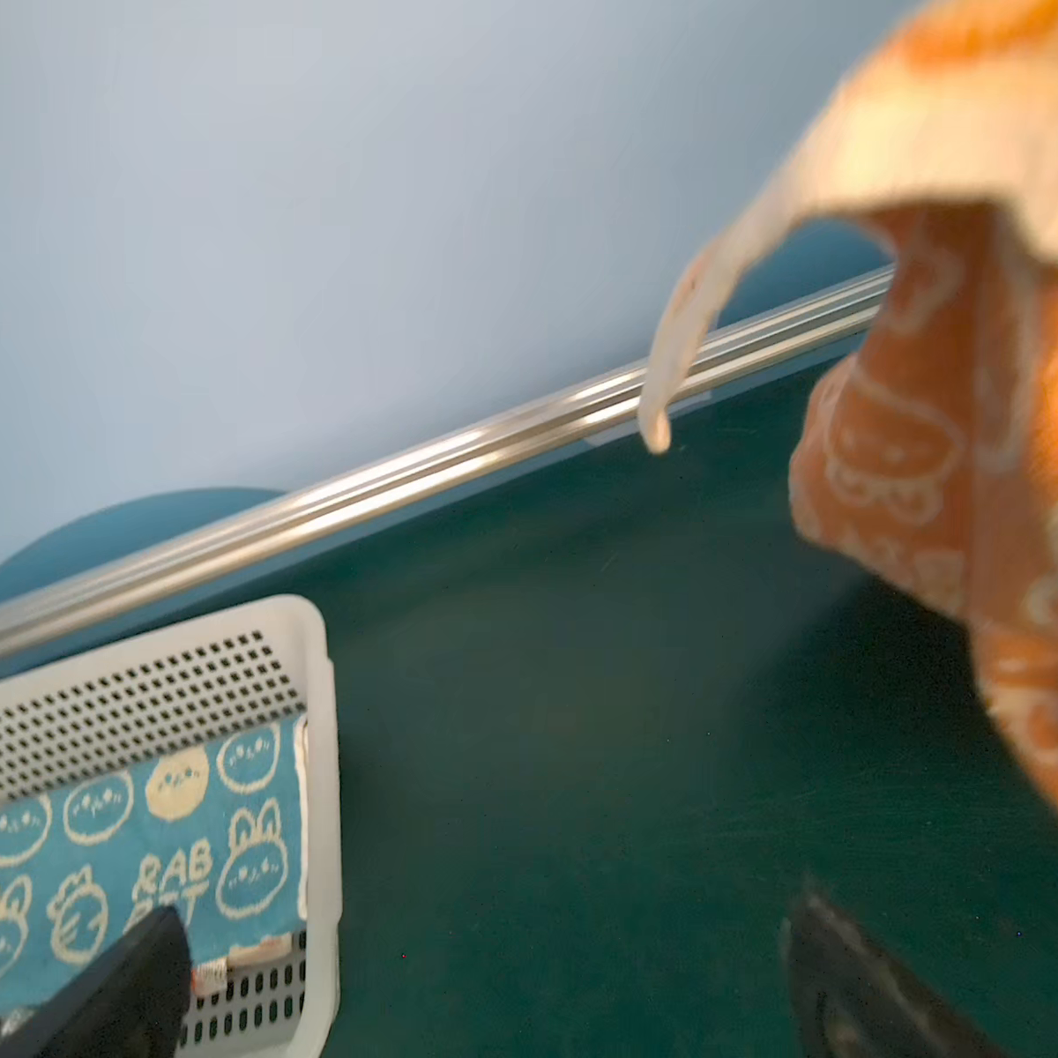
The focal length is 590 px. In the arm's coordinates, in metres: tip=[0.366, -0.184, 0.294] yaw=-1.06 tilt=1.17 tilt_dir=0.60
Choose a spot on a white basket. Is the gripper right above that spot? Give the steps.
White basket: pixel (229, 670)
Going straight down, the gripper lands at: (586, 1022)
Offset right in the image ~ -0.219 m
Offset up in the image ~ 0.184 m
Image right, in the arm's axes = (cos(yaw), sin(yaw)) = (cos(-1.06), sin(-1.06)) = (0.489, -0.872)
Image up, in the arm's axes = (-sin(yaw), cos(yaw)) = (0.872, 0.489)
Move = offset right * image right + offset up * image up = -0.219 * (0.489, -0.872) + 0.184 * (0.872, 0.489) = (0.053, 0.281) m
Target = tip + move = (0.366, -0.184) + (0.053, 0.281) = (0.419, 0.097) m
Distance to move = sqrt(0.053**2 + 0.281**2) = 0.286 m
Lined up (within 0.02 m)? 0.286 >= 0.02, so no
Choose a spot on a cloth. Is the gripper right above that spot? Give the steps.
Cloth: pixel (182, 831)
Going straight down, the gripper lands at: (586, 1022)
Offset right in the image ~ -0.244 m
Offset up in the image ~ 0.096 m
Image right, in the arm's axes = (cos(yaw), sin(yaw)) = (cos(-1.06), sin(-1.06)) = (0.489, -0.872)
Image up, in the arm's axes = (-sin(yaw), cos(yaw)) = (0.872, 0.489)
Move = offset right * image right + offset up * image up = -0.244 * (0.489, -0.872) + 0.096 * (0.872, 0.489) = (-0.036, 0.260) m
Target = tip + move = (0.366, -0.184) + (-0.036, 0.260) = (0.330, 0.076) m
Distance to move = sqrt((-0.036)**2 + 0.260**2) = 0.262 m
Lined up (within 0.02 m)? 0.262 >= 0.02, so no
